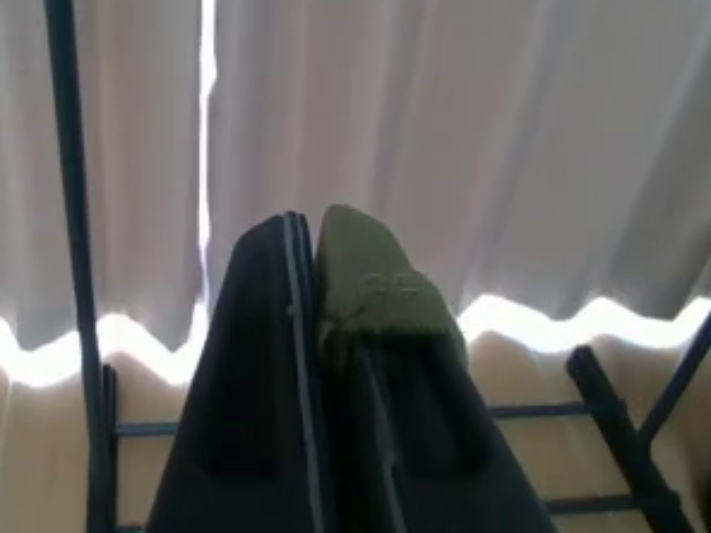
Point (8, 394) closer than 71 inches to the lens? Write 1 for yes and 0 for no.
1
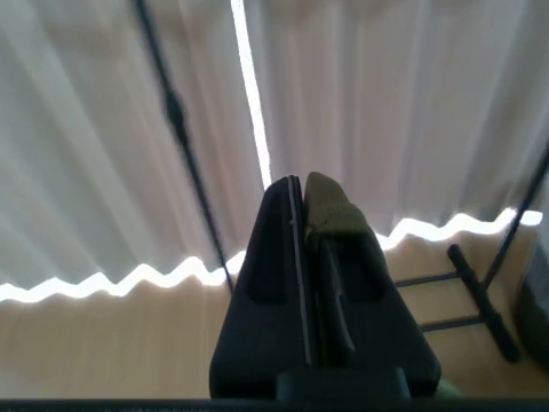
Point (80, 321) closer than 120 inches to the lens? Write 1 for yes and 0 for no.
1
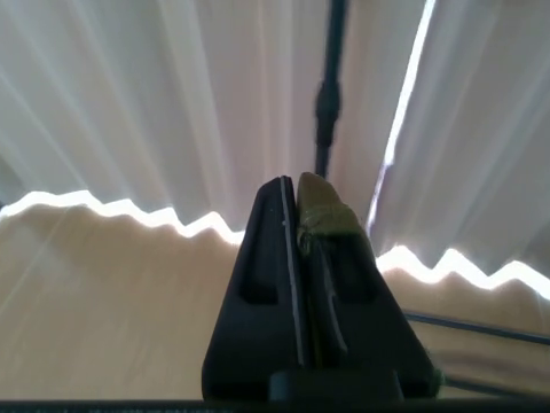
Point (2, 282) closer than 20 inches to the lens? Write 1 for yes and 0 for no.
0
